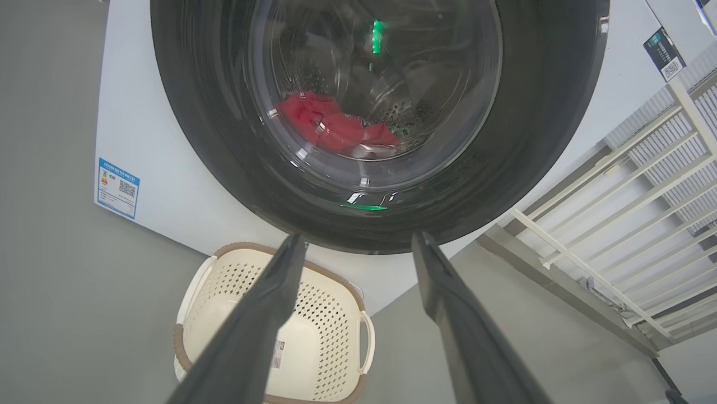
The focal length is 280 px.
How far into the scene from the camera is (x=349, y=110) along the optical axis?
450 millimetres

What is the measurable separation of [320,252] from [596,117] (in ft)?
1.474

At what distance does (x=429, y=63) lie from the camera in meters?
0.378

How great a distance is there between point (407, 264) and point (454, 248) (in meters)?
0.087

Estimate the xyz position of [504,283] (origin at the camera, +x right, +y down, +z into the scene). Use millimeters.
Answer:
(683, 403, 1239)

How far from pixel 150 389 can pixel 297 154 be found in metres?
0.390

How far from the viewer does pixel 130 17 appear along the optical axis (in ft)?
0.973

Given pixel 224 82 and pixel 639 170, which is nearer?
pixel 224 82

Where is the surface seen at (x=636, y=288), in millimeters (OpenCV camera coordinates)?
(1629, 541, 1493)

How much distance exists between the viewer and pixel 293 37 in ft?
1.190

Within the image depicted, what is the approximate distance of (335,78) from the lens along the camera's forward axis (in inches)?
16.37

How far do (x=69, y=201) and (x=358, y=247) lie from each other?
52.6 cm

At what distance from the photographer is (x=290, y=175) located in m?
0.378

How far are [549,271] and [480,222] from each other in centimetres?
140.6

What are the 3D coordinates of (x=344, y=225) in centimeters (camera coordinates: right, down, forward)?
(-1.9, 4.3, 39.7)

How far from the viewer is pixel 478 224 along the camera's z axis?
373 mm

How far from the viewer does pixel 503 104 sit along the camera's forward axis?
32.3cm

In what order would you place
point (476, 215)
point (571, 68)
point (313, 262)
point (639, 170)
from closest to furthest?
point (571, 68), point (476, 215), point (313, 262), point (639, 170)

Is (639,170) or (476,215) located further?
(639,170)

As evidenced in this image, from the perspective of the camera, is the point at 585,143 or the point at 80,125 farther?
the point at 80,125

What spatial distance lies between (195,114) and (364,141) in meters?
0.251

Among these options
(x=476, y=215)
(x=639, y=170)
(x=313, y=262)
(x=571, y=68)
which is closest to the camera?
(x=571, y=68)

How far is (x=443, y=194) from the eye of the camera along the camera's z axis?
371 millimetres
